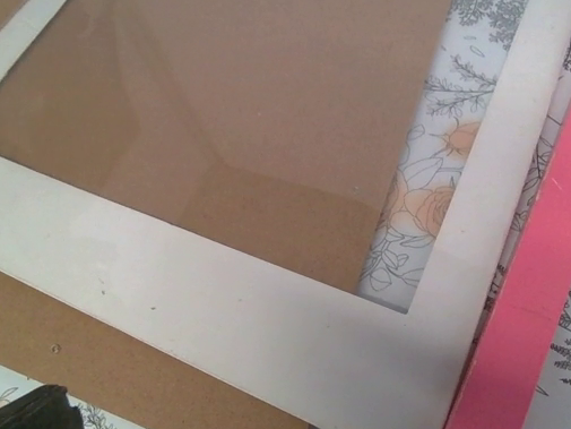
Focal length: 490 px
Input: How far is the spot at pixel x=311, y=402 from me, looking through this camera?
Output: It's roughly 17.4 centimeters from the lens.
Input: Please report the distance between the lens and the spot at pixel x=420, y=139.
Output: 22.2 centimeters.
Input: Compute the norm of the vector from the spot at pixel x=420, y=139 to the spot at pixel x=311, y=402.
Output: I get 12.5 centimeters.
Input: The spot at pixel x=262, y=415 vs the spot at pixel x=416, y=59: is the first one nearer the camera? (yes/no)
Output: Yes.
